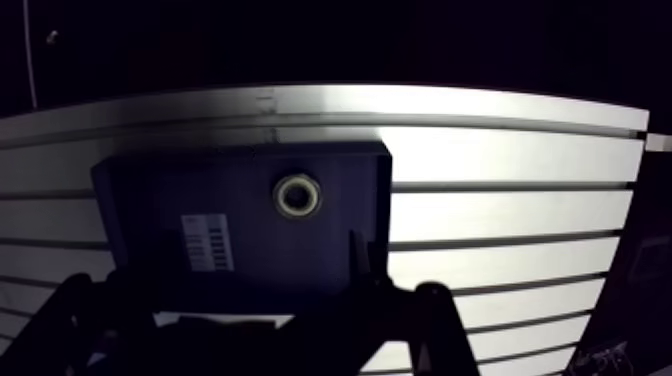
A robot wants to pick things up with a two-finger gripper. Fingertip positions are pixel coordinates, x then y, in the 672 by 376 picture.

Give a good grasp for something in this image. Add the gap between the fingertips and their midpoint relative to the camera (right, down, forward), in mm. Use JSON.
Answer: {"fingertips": [[259, 186], [336, 198]], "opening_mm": 55, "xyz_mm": [-24, -4, 267]}

